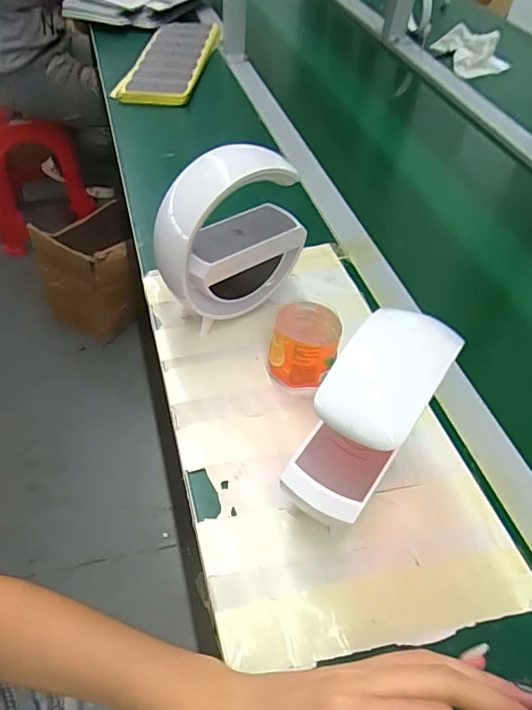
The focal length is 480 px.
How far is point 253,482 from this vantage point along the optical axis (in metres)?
0.397

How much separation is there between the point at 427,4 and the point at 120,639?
1207mm

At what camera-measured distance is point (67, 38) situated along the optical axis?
1455mm

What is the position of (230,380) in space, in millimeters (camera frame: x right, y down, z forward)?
(-38, 29, 472)

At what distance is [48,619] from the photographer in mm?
293

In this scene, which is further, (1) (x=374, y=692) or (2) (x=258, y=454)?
(2) (x=258, y=454)

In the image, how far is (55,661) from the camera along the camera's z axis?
0.274 m

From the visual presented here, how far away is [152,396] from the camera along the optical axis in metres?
1.316

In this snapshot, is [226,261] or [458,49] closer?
[226,261]

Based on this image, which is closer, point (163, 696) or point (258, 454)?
point (163, 696)

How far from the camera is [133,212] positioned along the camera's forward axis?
0.676 metres

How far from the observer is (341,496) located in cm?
30.1

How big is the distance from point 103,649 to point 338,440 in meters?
0.206

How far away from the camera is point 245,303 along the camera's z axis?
51.0 cm

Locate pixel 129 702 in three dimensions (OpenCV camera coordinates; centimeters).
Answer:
(-8.1, 21.0, 25.2)

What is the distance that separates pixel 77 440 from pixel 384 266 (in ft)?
3.024

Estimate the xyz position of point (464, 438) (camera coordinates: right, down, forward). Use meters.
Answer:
(0.173, 0.079, 0.444)

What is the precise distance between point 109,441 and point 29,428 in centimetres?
22.0

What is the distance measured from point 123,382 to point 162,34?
2.624 feet

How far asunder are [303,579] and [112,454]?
950 mm

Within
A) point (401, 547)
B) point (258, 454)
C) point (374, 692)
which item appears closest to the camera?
point (374, 692)

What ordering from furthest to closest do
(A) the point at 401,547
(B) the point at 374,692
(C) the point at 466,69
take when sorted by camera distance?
(C) the point at 466,69 → (A) the point at 401,547 → (B) the point at 374,692

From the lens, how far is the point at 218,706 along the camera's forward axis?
9.11 inches
